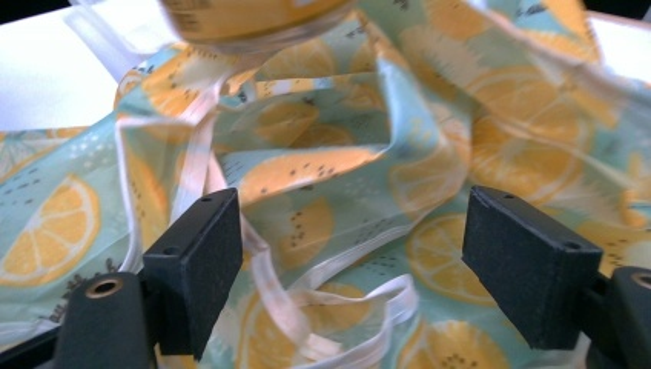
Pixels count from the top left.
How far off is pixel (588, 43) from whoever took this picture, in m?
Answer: About 0.111 m.
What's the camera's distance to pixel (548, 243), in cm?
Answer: 6.6 cm, roughly.
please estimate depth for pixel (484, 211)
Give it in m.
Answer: It's 0.088 m away.
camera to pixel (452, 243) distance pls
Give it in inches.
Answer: Around 6.1 in.
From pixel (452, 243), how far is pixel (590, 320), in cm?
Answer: Around 9.2 cm, point to point.
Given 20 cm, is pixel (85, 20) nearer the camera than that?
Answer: No.
